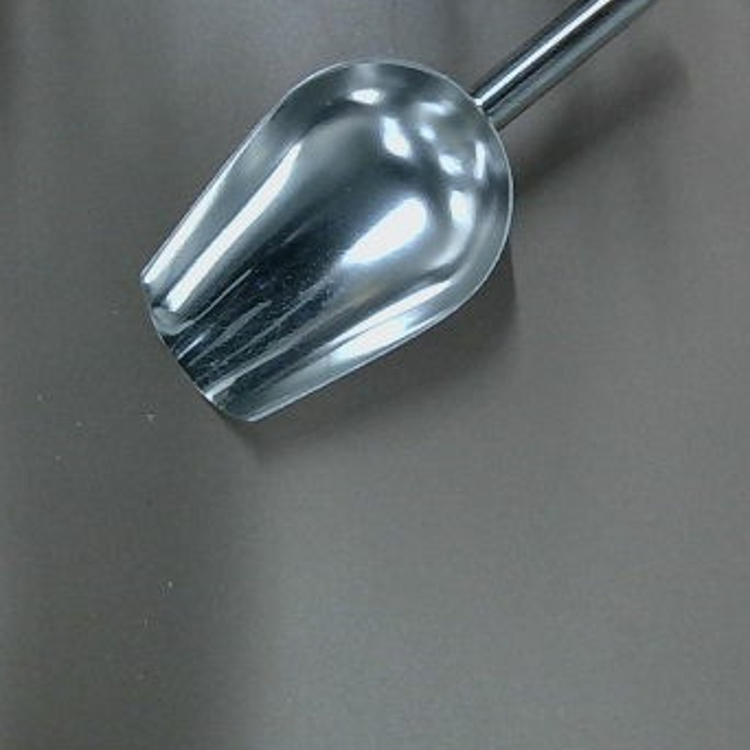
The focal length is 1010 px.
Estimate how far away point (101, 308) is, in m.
0.39
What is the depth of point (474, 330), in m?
0.38
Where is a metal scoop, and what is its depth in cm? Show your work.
Pixel: (351, 222)
Endpoints: (350, 64), (508, 222)
Apparent size = sqrt((508 - 350)^2 + (222 - 64)^2) = 223 px
Physical size: about 7.8 cm
Distance from the camera = focal length * physical size / apparent size = 1010 * 7.8 / 223 = 35.3 cm
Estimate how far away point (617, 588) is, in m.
0.37
